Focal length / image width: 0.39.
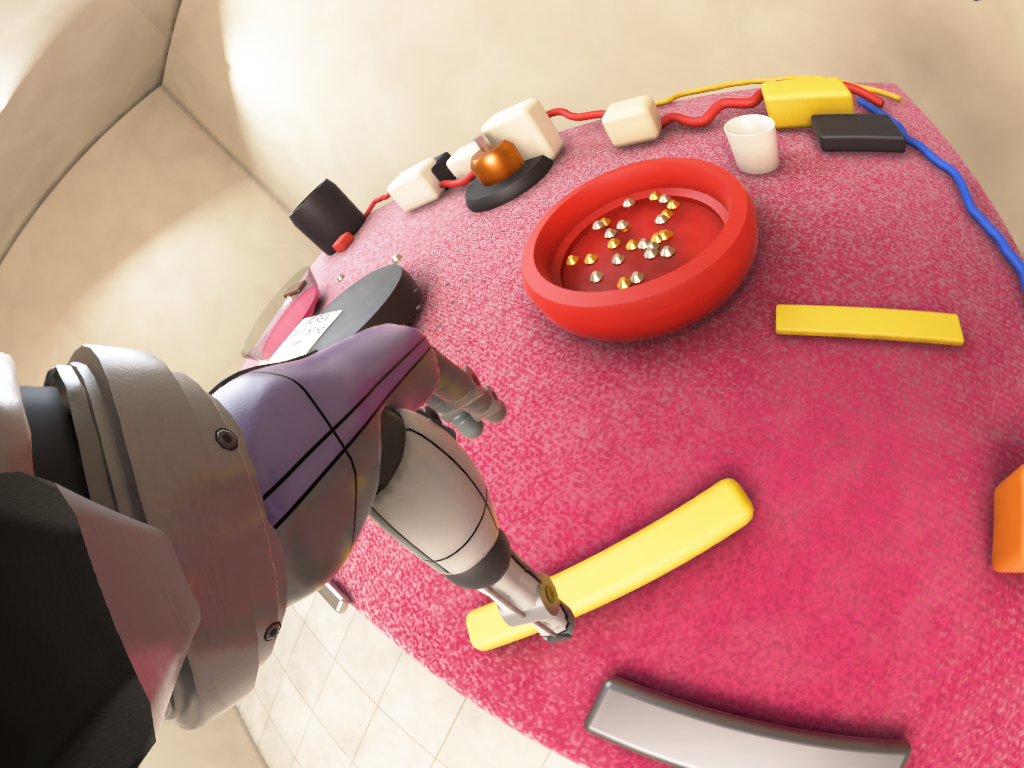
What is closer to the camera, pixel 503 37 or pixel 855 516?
pixel 855 516

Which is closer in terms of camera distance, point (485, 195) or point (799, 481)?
point (799, 481)

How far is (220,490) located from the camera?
3.8 cm

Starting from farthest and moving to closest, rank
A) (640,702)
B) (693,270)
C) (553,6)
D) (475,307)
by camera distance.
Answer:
(553,6) → (475,307) → (693,270) → (640,702)

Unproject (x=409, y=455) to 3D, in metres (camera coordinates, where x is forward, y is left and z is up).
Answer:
(0.086, 0.023, -0.016)

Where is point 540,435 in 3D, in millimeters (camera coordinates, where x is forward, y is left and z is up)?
(360, -26, -47)

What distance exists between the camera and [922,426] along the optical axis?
0.558ft

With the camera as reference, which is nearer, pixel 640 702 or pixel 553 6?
pixel 640 702

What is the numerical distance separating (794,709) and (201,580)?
0.287 meters

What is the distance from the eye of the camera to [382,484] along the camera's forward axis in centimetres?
8.5

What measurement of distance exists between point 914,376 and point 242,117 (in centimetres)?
281.7

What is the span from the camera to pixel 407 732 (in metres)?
0.928

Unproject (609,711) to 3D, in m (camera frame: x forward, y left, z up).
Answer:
(0.183, -0.061, -0.205)

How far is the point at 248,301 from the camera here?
2198mm

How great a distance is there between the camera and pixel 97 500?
0.024 meters

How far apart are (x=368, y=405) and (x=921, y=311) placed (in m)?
0.388

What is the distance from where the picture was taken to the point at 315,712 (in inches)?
44.13

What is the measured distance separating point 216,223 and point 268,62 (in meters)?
1.178

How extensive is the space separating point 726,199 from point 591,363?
0.223 metres

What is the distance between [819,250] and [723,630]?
1.134ft

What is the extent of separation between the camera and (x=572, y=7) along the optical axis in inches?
30.88

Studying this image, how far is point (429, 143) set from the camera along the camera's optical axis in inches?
58.50

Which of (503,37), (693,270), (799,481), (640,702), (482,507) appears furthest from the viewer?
(503,37)
